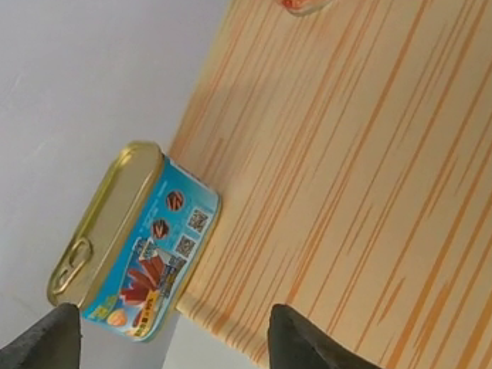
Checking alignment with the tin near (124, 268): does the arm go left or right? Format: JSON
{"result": "left"}
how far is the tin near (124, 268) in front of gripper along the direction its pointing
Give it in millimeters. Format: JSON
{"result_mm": 87}
